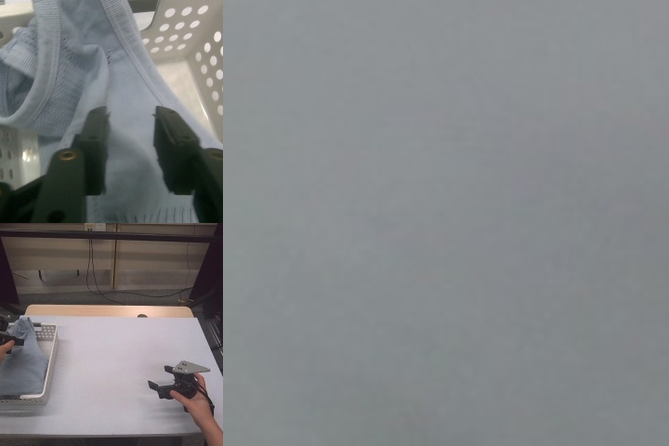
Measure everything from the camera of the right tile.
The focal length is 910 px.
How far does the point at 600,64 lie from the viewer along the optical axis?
215 millimetres

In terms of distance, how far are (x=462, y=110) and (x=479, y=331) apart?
58 millimetres

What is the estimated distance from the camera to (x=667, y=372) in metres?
0.17

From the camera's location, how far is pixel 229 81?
0.21m

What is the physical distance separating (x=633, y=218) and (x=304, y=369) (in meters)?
0.07

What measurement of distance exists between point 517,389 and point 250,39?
11.5 centimetres

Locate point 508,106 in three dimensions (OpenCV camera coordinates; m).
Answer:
(0.014, -0.027, 0.207)

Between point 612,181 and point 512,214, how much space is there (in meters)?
0.02

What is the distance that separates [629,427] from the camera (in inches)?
6.26

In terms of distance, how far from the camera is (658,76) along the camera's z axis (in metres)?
0.21

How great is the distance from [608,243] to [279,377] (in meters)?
0.07

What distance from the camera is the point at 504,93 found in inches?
8.24

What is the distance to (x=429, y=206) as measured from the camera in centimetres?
19.0

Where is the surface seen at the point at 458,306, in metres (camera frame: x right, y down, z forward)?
(0.002, 0.016, 0.175)

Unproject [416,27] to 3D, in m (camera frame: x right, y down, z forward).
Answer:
(-0.008, -0.049, 0.225)

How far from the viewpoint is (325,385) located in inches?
6.50

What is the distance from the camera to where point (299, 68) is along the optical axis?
0.22m
